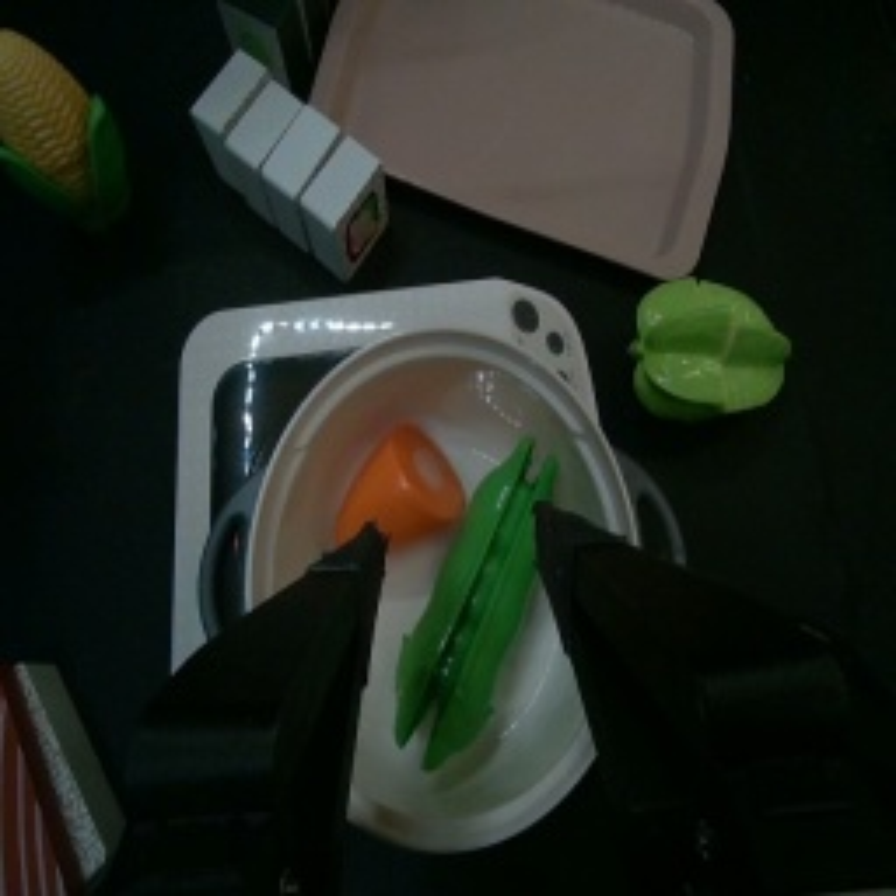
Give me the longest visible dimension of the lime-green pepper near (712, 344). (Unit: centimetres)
6.9 centimetres

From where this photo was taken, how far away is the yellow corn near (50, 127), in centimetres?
23.0 centimetres

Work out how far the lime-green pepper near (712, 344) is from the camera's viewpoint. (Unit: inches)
9.1 inches

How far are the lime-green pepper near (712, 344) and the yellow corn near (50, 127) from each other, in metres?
0.289 metres

